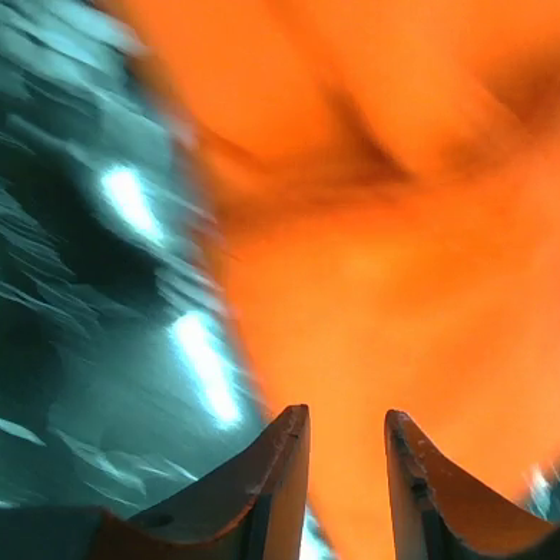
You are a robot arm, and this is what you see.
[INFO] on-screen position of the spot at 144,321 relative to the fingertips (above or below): above
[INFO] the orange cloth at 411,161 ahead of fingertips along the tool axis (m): 0.11
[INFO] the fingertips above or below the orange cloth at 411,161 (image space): below
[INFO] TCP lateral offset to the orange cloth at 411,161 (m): right: 0.02
